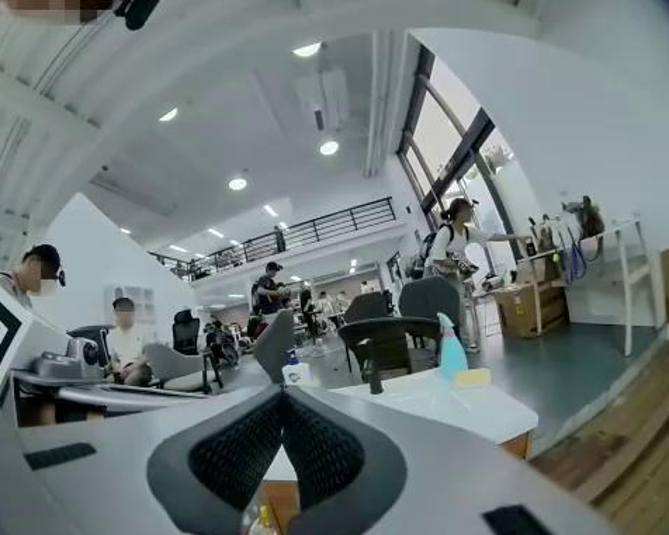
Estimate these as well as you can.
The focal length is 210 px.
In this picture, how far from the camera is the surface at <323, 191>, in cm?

652.7 centimetres

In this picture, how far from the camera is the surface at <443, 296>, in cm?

145.8 centimetres

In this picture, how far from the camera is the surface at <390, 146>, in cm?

543.0 centimetres

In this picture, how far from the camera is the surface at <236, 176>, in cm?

558.1 centimetres

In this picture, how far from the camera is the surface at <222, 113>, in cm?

374.9 centimetres

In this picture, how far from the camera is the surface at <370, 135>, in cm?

507.0 centimetres

